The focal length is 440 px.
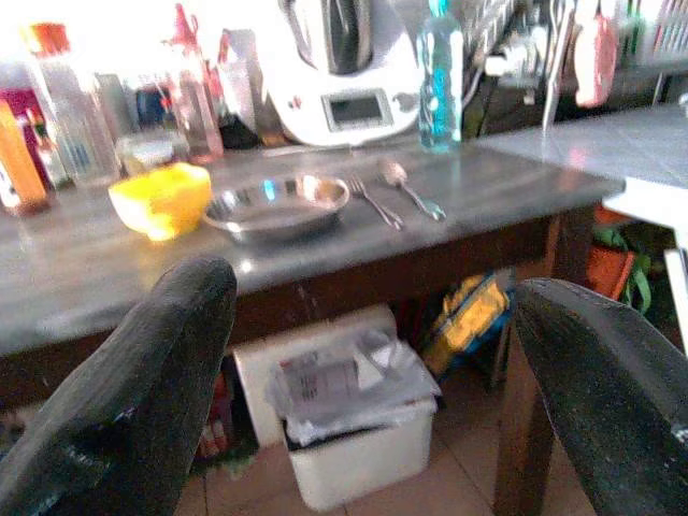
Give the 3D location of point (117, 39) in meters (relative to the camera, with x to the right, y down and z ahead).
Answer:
(-0.463, -0.436, 0.872)

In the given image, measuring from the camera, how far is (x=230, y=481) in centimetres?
101.8

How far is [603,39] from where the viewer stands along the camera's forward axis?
77.0cm

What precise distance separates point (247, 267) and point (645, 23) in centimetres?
95.1

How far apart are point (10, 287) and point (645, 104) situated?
124.5cm

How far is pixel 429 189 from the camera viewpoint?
55.2cm

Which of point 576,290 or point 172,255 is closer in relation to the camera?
point 576,290

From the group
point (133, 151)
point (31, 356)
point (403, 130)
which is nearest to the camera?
point (31, 356)

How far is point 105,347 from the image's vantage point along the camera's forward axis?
6.7 centimetres

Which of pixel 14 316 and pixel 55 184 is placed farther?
pixel 55 184

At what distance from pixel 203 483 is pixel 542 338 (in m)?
1.125

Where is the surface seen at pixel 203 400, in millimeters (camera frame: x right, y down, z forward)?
(-28, 28, 85)

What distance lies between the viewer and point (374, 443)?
894mm

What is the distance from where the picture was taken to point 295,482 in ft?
3.276

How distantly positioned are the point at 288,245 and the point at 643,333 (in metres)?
0.385

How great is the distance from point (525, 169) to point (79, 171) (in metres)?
0.710

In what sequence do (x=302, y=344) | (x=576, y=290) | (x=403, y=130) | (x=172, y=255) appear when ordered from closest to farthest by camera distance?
(x=576, y=290) < (x=172, y=255) < (x=403, y=130) < (x=302, y=344)

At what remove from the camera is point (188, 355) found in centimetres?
7.4

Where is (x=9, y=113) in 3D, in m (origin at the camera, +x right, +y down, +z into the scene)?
(-0.455, -0.192, 0.583)

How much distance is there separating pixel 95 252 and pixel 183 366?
47.6cm

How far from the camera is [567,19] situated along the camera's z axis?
31.16 inches

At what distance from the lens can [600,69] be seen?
77.7cm

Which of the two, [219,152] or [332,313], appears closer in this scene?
[332,313]
